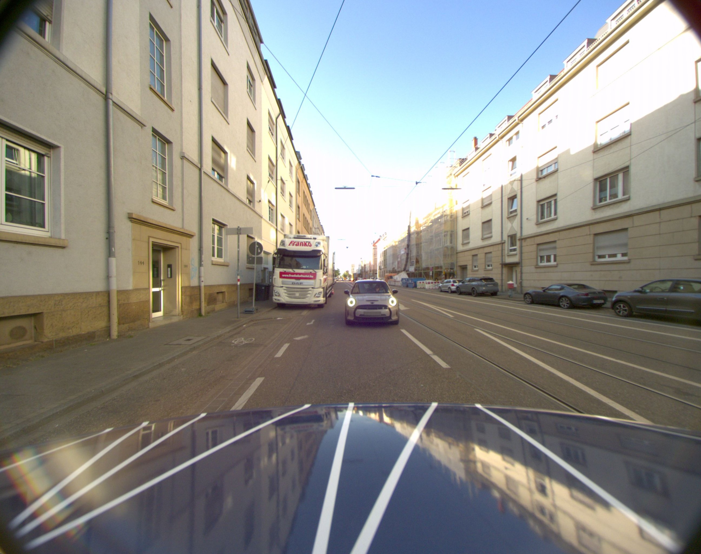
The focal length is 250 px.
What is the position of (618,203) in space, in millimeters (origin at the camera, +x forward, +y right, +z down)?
(13074, 14138, -4031)

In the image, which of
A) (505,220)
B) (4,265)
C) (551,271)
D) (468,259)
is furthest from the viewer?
(468,259)

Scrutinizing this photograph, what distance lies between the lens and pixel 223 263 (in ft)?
37.2

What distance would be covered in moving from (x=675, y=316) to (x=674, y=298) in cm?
58

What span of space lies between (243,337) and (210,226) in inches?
215

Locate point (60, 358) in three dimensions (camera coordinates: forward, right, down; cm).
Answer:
(458, -542, 146)

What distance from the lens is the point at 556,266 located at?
16.8 m

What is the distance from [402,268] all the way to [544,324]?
43.6 m

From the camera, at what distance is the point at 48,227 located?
14.9 feet

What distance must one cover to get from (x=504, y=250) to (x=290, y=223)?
20752 mm

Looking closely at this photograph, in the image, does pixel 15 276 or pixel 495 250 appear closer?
pixel 15 276

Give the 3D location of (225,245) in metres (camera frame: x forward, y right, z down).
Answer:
(11.31, -5.79, -1.56)

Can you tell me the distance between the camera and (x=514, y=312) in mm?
11225

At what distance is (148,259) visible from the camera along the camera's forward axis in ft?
22.0

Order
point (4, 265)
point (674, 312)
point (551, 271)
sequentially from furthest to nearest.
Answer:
point (551, 271)
point (674, 312)
point (4, 265)

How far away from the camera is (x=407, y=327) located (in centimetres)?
799

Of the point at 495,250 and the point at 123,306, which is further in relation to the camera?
the point at 495,250

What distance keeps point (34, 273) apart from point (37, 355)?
142 centimetres

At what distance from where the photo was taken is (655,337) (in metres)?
6.59

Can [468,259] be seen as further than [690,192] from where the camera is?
Yes

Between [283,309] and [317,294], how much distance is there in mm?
2287

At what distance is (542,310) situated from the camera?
12.5 m

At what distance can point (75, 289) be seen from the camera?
16.0 ft
